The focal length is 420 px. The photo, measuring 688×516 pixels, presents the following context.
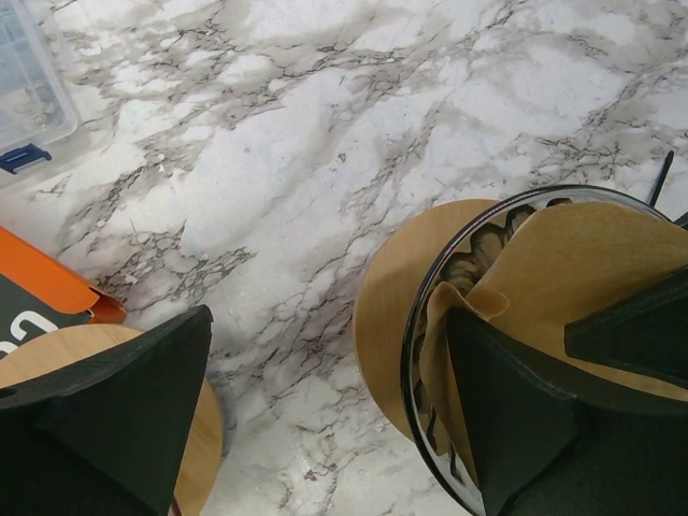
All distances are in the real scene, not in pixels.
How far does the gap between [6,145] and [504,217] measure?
30.4 centimetres

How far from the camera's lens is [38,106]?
11.83 inches

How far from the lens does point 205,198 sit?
0.322m

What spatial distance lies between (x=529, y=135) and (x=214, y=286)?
290mm

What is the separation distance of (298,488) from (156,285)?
183 millimetres

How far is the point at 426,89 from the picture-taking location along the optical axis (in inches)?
13.90

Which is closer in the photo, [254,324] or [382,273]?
[382,273]

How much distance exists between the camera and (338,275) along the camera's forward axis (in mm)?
329

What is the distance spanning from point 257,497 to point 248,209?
0.214 m

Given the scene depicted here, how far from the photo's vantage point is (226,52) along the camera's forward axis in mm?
336

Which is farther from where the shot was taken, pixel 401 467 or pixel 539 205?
pixel 401 467

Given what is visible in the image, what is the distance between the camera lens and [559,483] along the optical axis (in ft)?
0.238

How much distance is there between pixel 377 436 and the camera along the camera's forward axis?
320 millimetres

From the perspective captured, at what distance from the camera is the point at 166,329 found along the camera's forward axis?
0.118 meters

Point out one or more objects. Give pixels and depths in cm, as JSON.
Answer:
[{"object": "brown coffee filter", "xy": [581, 269], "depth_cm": 12.7}]

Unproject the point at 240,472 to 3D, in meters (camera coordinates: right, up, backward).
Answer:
(-0.078, -0.153, -0.305)

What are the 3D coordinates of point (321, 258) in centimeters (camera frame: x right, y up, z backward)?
(-2.0, 0.4, -32.8)

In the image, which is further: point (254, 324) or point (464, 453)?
point (254, 324)
